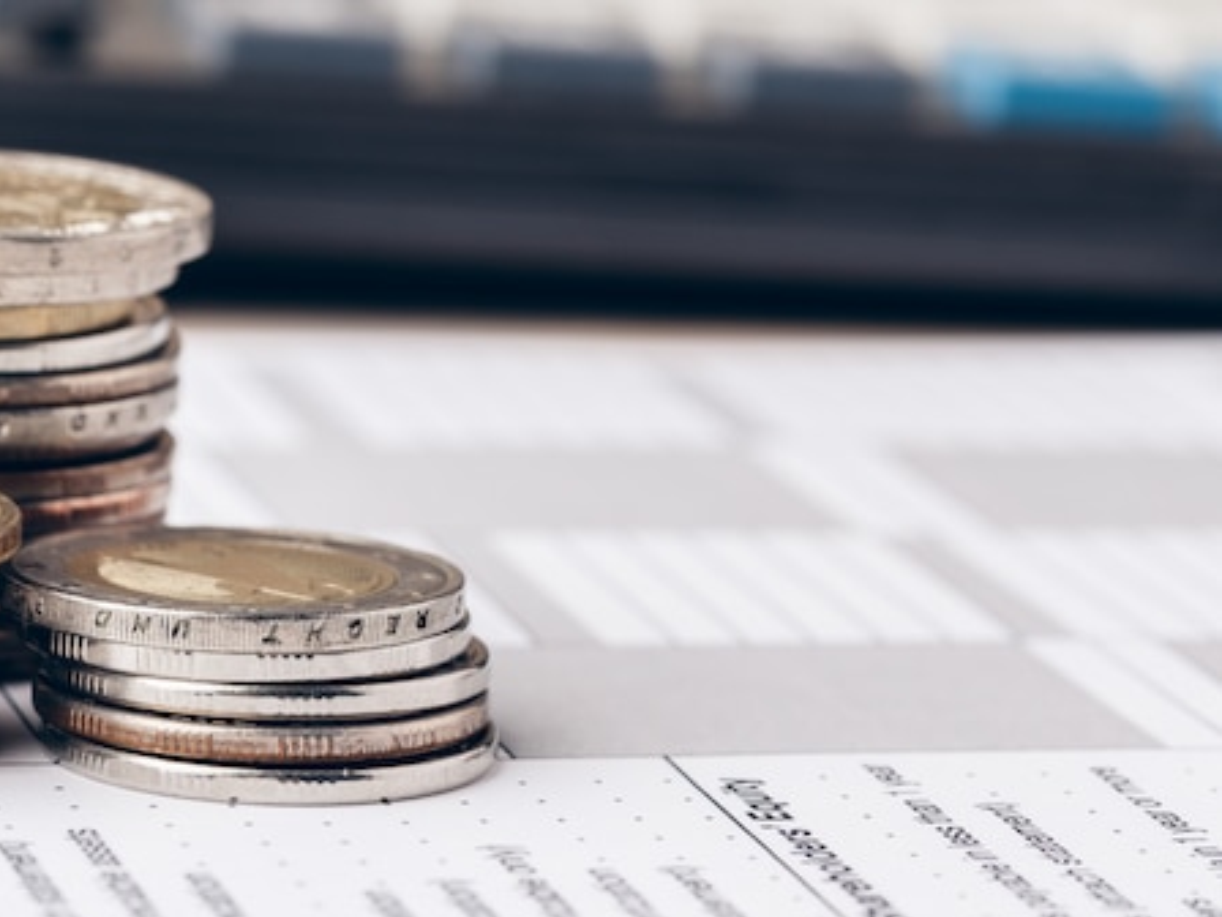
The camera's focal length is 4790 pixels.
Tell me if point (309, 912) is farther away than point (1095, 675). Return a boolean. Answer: False
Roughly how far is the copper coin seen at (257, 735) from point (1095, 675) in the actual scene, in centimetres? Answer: 6 cm
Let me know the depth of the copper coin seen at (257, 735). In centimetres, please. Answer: 26 cm
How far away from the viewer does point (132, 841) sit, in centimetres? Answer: 25 cm
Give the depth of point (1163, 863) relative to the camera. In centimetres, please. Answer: 26 cm
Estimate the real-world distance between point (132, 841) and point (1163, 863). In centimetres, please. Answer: 6 cm
